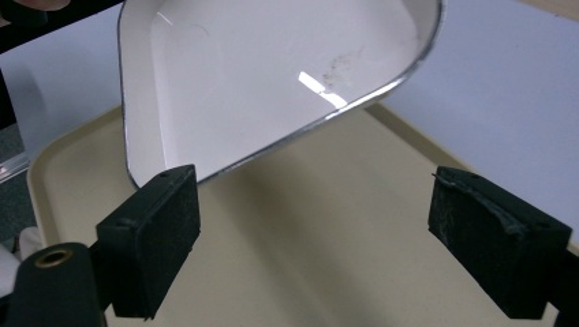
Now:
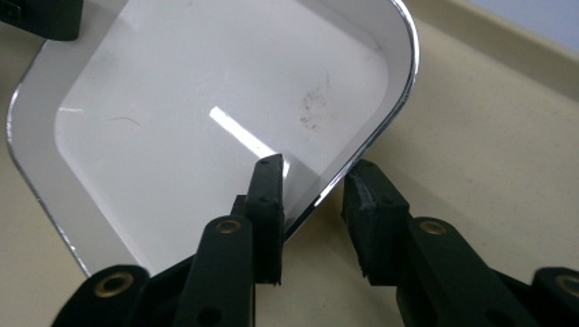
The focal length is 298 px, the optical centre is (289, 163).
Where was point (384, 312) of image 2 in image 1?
out of view
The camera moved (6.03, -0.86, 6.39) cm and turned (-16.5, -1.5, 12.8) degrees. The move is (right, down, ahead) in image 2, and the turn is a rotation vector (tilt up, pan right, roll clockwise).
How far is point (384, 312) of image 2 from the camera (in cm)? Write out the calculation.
Same point in image 1: out of view, so can't triangulate
Depth by eye ~ 10.8 cm
